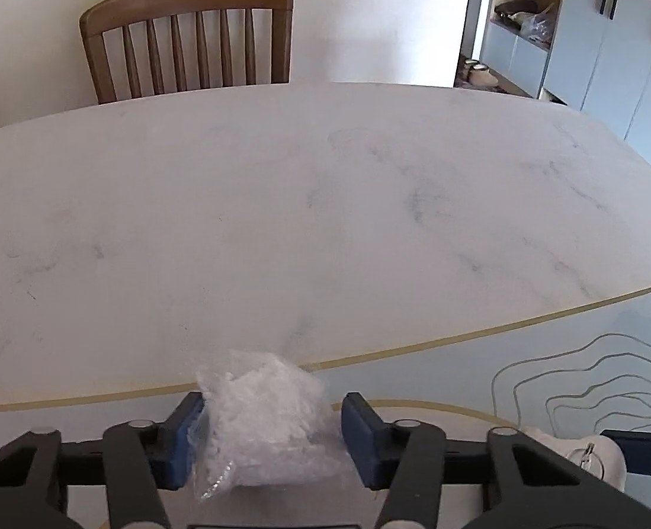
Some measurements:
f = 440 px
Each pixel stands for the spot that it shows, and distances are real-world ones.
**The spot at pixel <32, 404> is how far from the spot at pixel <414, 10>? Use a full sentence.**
Between the spot at pixel <414, 10> and the spot at pixel <32, 404>, the distance is 118 cm.

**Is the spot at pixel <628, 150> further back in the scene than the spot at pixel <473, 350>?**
Yes.

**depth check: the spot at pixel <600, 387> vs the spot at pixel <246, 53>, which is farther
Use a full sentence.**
Between the spot at pixel <600, 387> and the spot at pixel <246, 53>, the more distant from the lens is the spot at pixel <246, 53>.

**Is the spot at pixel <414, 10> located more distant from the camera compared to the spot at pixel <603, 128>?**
Yes.

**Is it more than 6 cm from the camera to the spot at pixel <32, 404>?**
Yes.

